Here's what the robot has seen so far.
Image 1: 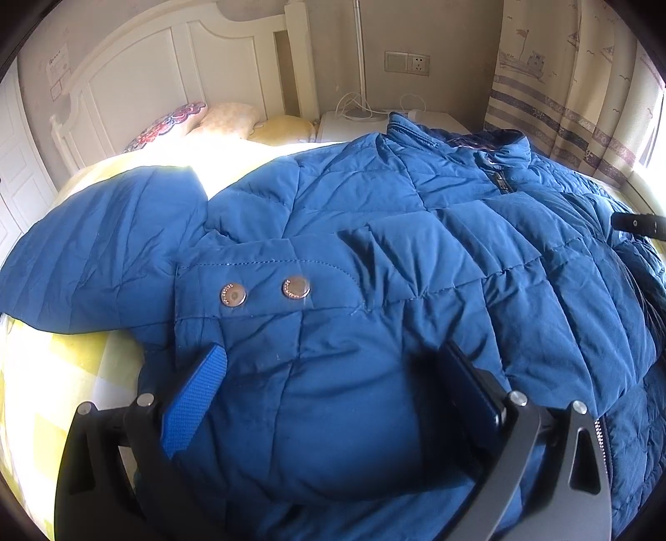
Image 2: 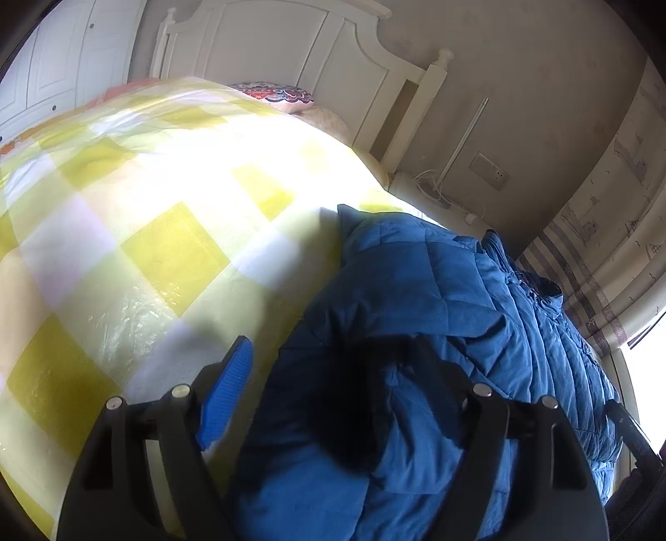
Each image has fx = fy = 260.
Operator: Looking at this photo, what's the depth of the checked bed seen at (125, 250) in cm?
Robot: 11.6
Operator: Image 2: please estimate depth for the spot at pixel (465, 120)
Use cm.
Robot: 76.4
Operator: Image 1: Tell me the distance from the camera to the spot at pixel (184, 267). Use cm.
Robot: 13.0
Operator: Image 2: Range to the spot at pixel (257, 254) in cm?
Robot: 19.0
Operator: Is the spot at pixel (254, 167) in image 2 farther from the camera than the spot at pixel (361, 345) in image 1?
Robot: Yes
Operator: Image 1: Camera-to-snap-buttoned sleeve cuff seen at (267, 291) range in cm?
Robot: 12.0
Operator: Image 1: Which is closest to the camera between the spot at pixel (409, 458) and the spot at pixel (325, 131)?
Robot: spot at pixel (409, 458)
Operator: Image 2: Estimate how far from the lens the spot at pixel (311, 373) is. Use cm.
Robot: 12.1
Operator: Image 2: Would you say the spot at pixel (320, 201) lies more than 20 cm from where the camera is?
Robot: Yes
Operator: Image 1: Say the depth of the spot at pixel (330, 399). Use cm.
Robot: 9.6
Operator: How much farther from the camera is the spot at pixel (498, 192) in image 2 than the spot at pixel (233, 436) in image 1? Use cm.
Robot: 79.8
